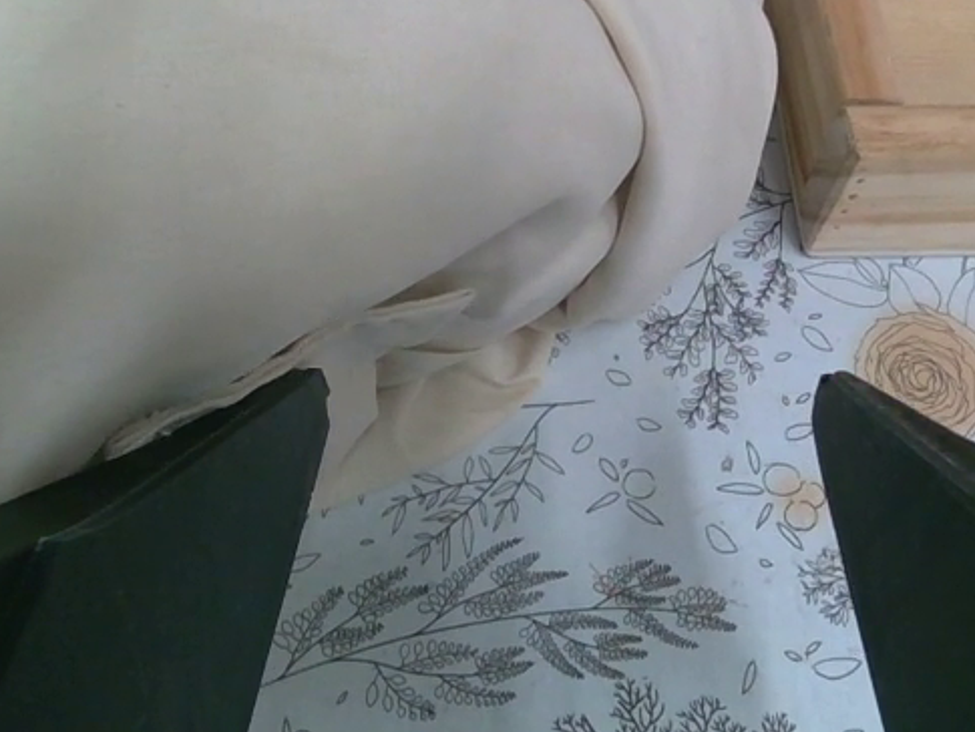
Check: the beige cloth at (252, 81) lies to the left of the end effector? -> Yes
